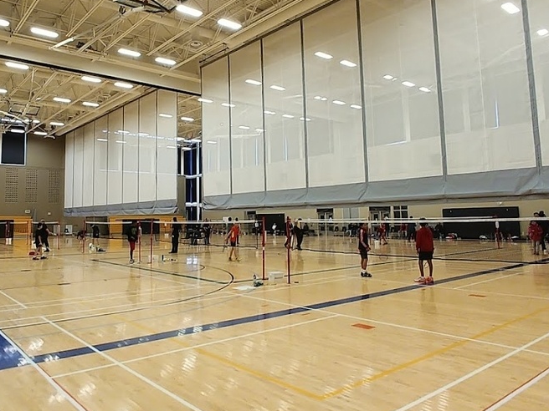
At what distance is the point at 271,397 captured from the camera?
4184mm

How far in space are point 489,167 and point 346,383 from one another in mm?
8814

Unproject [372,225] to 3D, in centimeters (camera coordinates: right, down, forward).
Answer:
(609, 118, 3027)

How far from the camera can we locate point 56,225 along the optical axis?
35.2 meters

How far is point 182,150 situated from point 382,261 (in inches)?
1141

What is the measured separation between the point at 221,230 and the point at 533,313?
2376 cm

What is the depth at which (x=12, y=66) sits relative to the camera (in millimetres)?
18607

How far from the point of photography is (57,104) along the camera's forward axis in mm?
26651

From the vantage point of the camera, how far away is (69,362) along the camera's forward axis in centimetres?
487

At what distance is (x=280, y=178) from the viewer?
54.1 feet

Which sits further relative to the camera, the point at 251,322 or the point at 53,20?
the point at 53,20

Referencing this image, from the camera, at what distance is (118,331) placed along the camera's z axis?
6271 mm

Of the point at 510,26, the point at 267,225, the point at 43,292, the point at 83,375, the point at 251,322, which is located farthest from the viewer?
the point at 267,225

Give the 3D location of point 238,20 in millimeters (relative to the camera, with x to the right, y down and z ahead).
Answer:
(-1527, -7384, 16845)

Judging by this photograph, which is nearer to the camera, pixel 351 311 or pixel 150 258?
pixel 351 311

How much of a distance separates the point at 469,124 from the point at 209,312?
8421mm

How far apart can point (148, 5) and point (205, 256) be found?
33.1 ft

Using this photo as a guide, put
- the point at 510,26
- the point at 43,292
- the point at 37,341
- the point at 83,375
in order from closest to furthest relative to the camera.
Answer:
the point at 83,375
the point at 37,341
the point at 43,292
the point at 510,26

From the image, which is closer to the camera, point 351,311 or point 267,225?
point 351,311

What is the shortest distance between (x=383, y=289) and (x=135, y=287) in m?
5.72

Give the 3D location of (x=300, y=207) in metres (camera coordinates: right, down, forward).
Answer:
(0.78, 0.03, 15.70)

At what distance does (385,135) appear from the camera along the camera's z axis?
13.4 metres

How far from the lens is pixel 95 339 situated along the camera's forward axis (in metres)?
5.80
